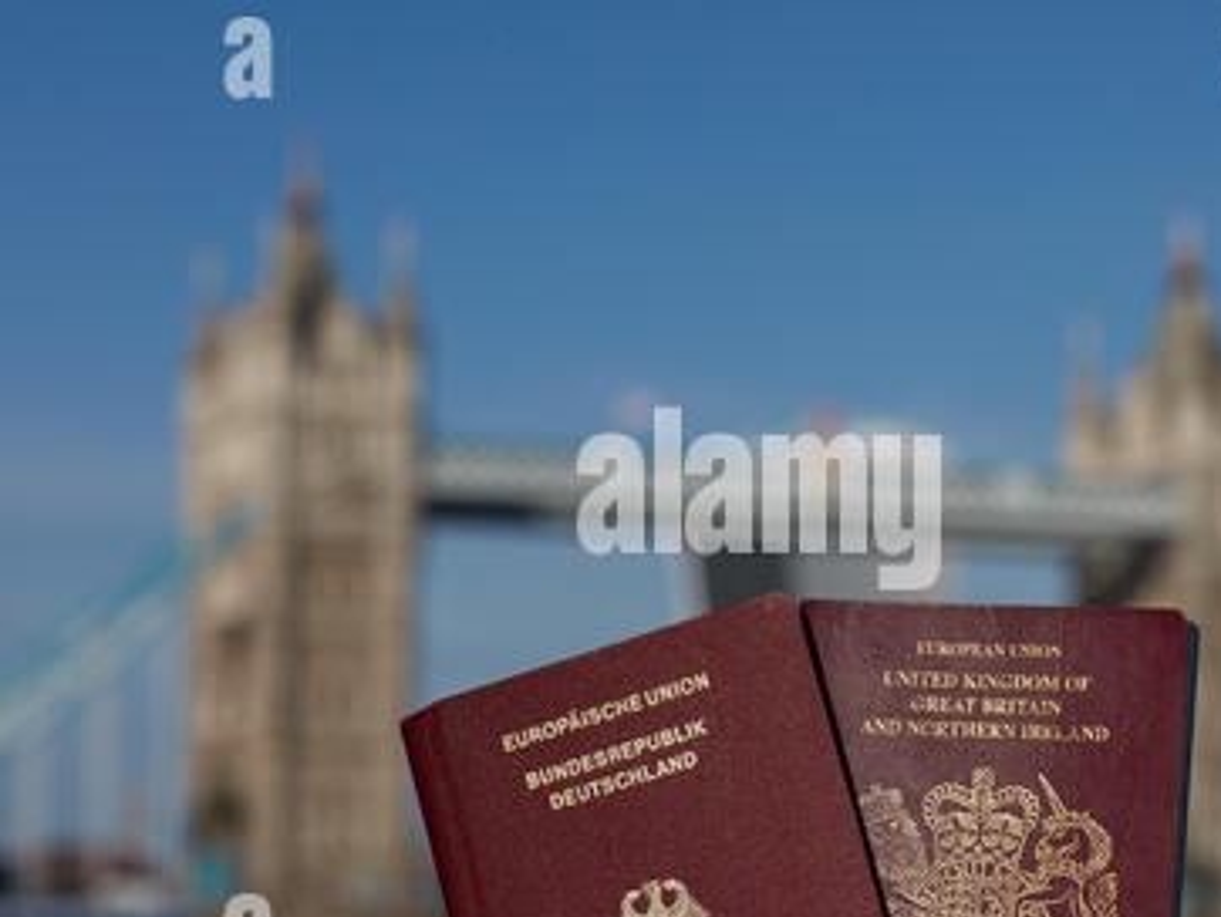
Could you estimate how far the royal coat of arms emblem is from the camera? 1024 millimeters
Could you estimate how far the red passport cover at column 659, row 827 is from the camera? 1001 millimeters
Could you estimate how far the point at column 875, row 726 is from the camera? 1010 millimeters
